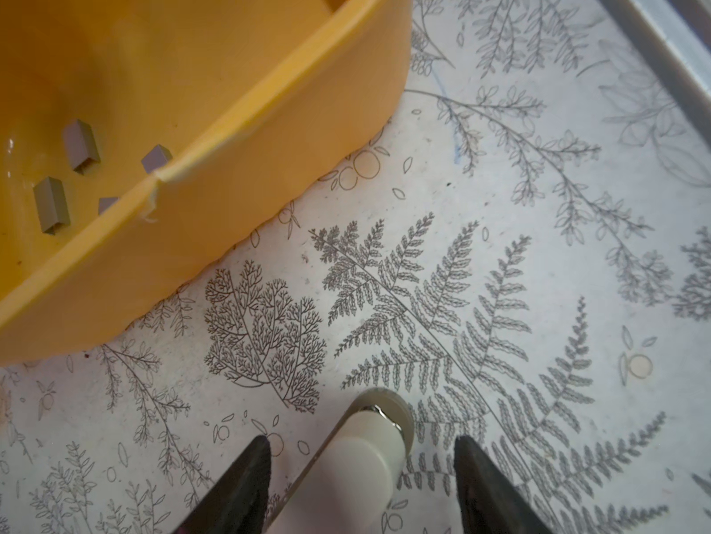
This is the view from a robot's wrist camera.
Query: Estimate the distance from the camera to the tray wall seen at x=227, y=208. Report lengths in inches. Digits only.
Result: 4.1
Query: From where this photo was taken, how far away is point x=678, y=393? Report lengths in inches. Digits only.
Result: 3.8
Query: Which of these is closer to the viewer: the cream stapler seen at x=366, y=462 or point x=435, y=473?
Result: cream stapler seen at x=366, y=462
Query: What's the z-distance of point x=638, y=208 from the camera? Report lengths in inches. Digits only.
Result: 4.2
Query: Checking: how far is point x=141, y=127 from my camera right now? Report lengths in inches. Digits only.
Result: 6.5
